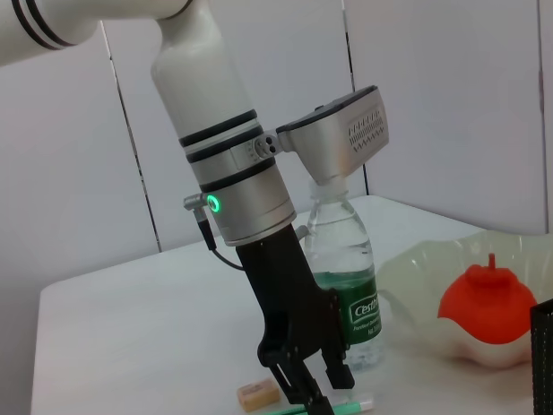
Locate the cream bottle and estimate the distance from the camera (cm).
cream bottle not visible

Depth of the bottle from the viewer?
45.8 centimetres

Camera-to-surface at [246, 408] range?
45.5 centimetres

